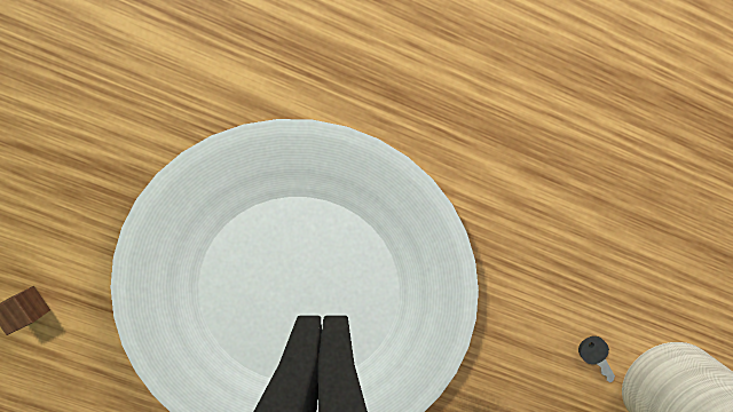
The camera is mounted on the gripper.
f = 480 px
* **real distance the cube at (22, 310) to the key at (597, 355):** 36.6 centimeters
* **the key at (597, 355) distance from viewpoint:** 32.2 centimeters
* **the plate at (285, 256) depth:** 29.9 centimeters
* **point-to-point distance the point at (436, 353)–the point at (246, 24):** 23.0 centimeters
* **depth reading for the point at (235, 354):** 31.3 centimeters
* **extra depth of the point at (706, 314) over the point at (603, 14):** 4.5 centimeters
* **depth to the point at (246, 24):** 27.1 centimeters
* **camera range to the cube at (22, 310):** 28.6 centimeters
